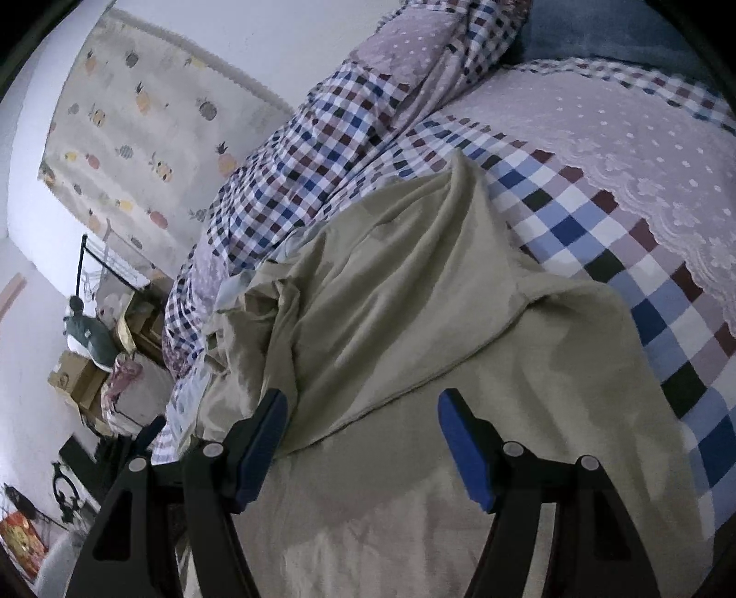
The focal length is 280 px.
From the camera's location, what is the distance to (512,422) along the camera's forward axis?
0.427 ft

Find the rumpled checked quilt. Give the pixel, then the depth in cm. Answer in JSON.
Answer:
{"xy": [322, 152], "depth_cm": 57.3}

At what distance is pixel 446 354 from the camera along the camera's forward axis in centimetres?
18.3

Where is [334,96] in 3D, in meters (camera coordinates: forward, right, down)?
(0.509, -0.066, -0.516)

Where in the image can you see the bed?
[598,221]

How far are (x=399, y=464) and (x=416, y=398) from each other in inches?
1.85

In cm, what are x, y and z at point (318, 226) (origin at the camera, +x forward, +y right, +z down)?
(38.8, -6.4, -13.1)

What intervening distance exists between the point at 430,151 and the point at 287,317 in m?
0.36

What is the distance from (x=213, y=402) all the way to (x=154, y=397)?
1243 mm

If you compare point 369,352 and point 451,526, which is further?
point 369,352

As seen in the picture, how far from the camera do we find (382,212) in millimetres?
265

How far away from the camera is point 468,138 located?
337mm

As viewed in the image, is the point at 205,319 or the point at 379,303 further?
the point at 205,319

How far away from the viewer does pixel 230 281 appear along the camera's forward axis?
456mm

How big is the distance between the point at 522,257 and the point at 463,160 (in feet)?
0.50

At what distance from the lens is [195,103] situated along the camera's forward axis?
75.5cm

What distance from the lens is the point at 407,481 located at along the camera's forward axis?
14.8cm

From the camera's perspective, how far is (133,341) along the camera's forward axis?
3.791ft

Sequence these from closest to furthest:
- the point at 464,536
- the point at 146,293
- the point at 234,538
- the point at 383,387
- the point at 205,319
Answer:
the point at 234,538 < the point at 464,536 < the point at 383,387 < the point at 205,319 < the point at 146,293
